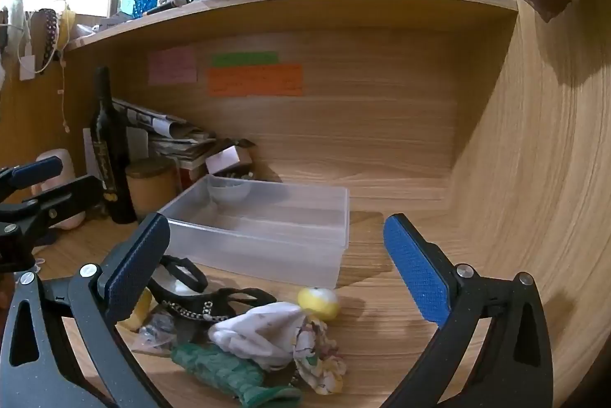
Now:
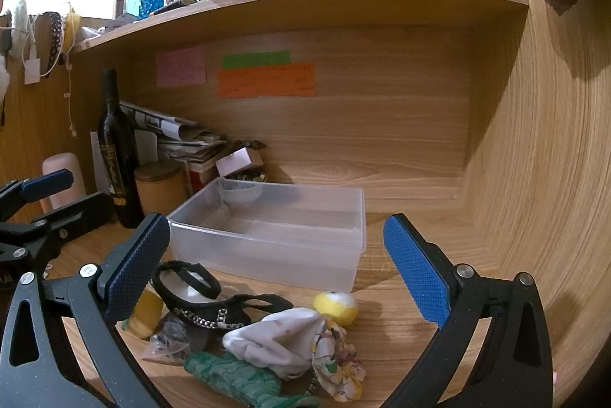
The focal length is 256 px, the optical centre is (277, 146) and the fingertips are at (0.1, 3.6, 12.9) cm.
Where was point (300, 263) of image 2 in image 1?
[285, 259]
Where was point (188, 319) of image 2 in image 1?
[175, 311]
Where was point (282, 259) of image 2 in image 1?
[267, 255]
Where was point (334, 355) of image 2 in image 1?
[314, 348]
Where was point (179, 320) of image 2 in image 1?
[167, 312]
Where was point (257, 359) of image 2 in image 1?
[241, 350]
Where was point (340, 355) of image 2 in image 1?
[321, 349]
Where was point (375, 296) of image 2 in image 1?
[358, 292]
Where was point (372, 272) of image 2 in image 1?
[355, 269]
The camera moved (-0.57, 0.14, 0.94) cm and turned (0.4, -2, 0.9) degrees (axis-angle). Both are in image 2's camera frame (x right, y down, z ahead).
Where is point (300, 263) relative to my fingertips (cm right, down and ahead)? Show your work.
In image 1: (285, 259)
Lens distortion: small
Corrected for the turn = (285, 259) rotated by (-0.4, 2, -0.9) degrees = (296, 261)
Shift in x = 296 - 300 = -4 px, too small to triangulate
Estimated depth: about 26.5 cm
Right of the camera: about 2.6 cm
Down from the camera: about 13.1 cm
Offset = (right, down, depth) - fingertips = (2.6, 13.1, 26.5) - (0.1, 3.6, 12.9) = (2.5, 9.5, 13.6) cm
Between the fingers? no
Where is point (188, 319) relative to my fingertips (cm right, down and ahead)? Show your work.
In image 1: (175, 311)
Lens distortion: too large to triangulate
Estimated depth: about 17.8 cm
Right of the camera: about -7.9 cm
Down from the camera: about 15.3 cm
Offset = (right, down, depth) - fingertips = (-7.9, 15.3, 17.8) - (0.1, 3.6, 12.9) = (-8.0, 11.7, 4.9) cm
Between the fingers? no
